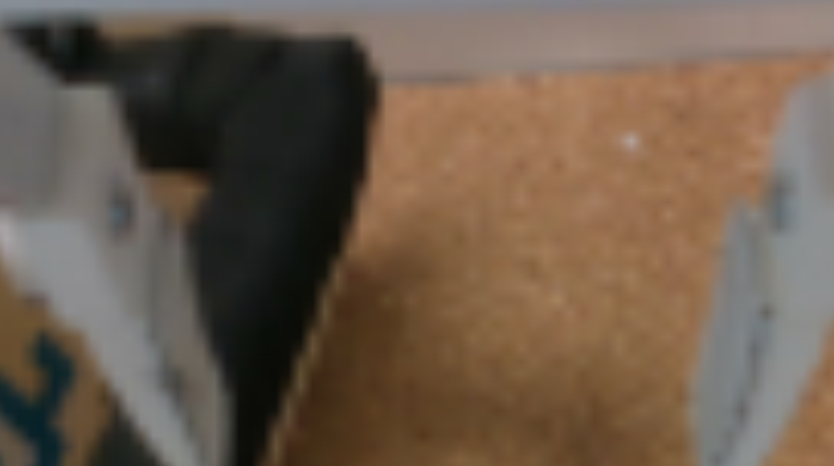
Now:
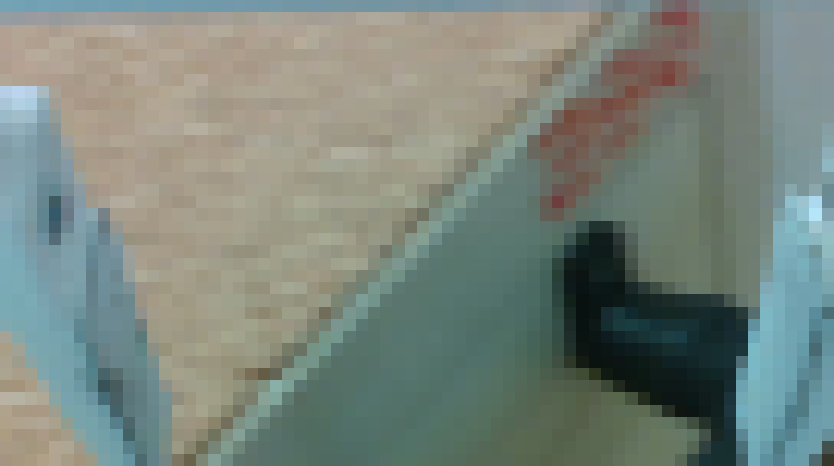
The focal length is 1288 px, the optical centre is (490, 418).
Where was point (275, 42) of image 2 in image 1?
out of view
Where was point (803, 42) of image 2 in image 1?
out of view
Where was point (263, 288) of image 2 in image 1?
out of view
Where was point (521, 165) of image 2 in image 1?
out of view
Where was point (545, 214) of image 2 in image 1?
out of view
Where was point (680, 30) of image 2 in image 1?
out of view
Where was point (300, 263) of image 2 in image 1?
out of view
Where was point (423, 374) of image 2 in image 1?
out of view
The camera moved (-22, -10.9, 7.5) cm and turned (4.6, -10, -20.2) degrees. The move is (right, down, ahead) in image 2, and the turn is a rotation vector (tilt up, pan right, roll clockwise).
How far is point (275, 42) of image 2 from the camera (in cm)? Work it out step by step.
Match in image 1: out of view, so can't triangulate
Depth by eye ≈ 33.2 cm
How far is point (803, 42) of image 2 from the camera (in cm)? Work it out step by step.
Match in image 1: out of view, so can't triangulate
Depth by eye ≈ 48.6 cm
